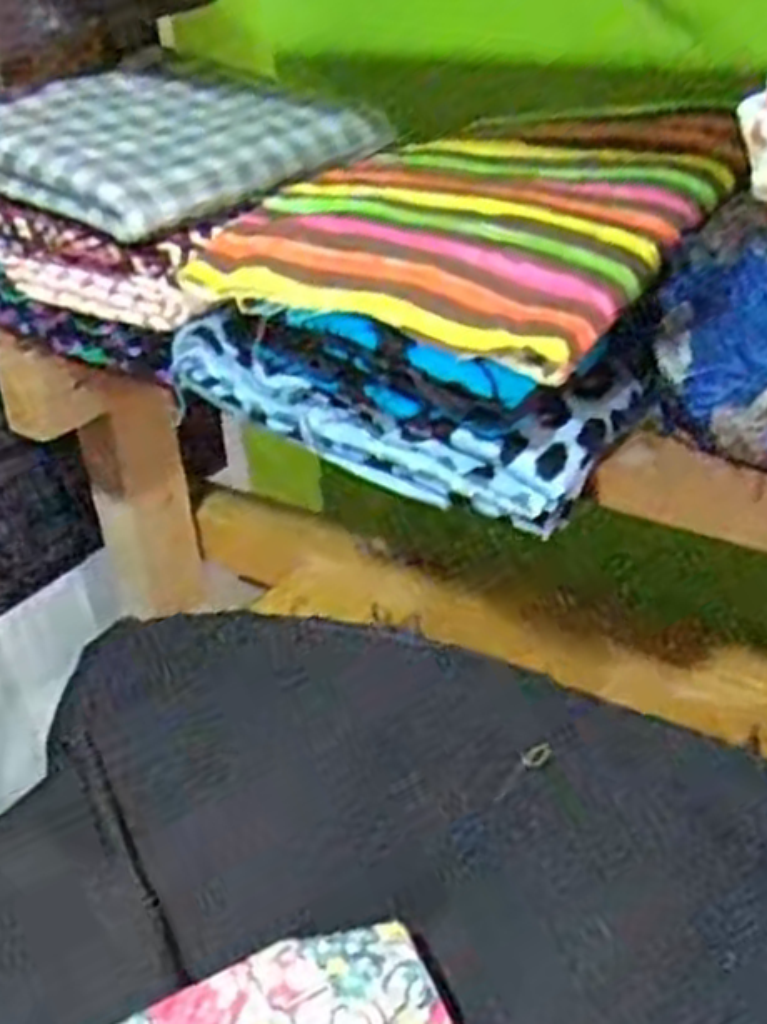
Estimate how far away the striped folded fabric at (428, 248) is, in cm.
57.2
